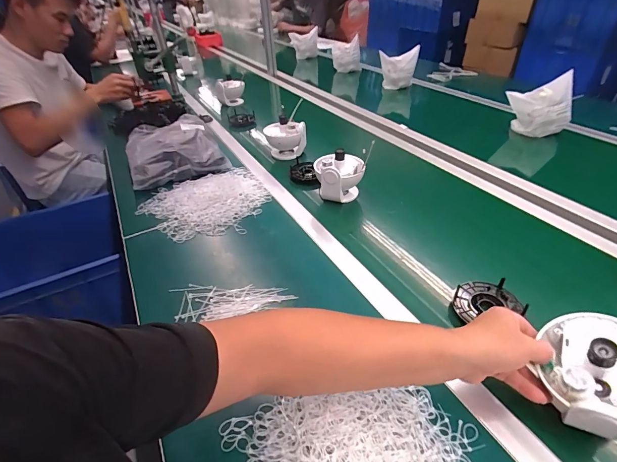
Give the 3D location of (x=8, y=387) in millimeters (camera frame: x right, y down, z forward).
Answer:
(-162, 85, 185)

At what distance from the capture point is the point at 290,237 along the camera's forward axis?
72.5cm

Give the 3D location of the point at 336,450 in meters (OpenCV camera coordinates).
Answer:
(0.031, 0.239, 0.373)

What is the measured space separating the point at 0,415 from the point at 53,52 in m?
1.351

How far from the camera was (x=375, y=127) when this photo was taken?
4.200 feet

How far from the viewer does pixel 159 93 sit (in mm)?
1469

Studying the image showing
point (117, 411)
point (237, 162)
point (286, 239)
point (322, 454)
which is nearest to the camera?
point (117, 411)

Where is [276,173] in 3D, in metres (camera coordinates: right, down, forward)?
(-0.095, -0.173, 1.026)

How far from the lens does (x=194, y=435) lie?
417 mm

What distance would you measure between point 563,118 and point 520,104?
12.5 cm

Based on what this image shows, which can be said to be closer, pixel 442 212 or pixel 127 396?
pixel 127 396

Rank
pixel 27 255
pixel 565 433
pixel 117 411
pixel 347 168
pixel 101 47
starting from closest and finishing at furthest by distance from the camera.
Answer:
pixel 117 411
pixel 565 433
pixel 347 168
pixel 27 255
pixel 101 47

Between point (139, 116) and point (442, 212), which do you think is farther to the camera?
point (139, 116)

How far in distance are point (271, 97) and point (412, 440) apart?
5.280ft

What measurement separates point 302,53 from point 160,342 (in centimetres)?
220.6

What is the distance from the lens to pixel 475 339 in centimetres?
36.8

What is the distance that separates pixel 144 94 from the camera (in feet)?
4.693

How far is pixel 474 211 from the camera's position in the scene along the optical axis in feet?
2.734

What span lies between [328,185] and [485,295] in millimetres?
393

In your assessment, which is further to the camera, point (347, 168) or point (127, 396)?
point (347, 168)

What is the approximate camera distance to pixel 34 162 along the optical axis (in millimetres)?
1199

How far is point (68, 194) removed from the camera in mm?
1249

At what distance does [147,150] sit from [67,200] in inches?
20.50
